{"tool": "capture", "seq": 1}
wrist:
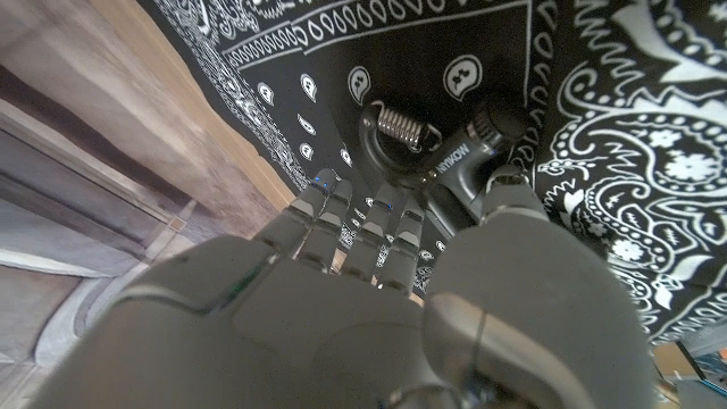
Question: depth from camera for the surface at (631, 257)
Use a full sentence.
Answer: The surface at (631, 257) appears at a camera distance of 106 mm.

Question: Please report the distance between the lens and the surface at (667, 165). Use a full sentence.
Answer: Relative to the camera, the surface at (667, 165) sits at a depth of 78 mm.

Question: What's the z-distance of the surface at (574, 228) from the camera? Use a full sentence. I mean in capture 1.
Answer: The range from the camera to the surface at (574, 228) is 113 mm.

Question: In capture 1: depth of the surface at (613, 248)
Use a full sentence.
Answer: The image puts the surface at (613, 248) at a depth of 108 mm.

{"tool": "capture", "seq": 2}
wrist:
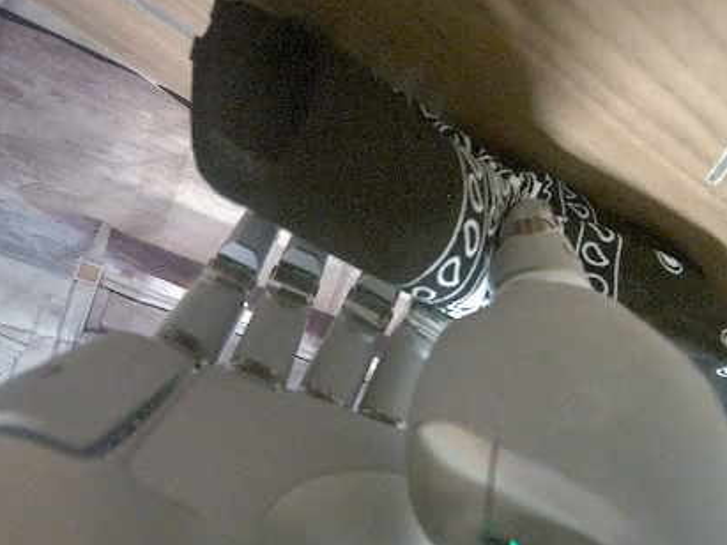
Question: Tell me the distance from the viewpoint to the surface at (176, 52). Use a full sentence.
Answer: The image puts the surface at (176, 52) at a depth of 301 mm.

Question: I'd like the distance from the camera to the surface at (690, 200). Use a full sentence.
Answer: Measured from the camera, the surface at (690, 200) is 140 mm away.

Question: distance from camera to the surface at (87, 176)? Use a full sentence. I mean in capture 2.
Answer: In camera coordinates, the surface at (87, 176) has a depth of 462 mm.

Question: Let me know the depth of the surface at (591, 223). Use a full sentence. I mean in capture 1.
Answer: The surface at (591, 223) has a depth from the camera of 106 mm.

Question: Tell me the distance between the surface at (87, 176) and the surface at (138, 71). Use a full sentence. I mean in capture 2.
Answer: The real-world distance between the surface at (87, 176) and the surface at (138, 71) is approximately 129 mm.

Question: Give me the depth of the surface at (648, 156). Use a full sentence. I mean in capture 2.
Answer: The range from the camera to the surface at (648, 156) is 129 mm.

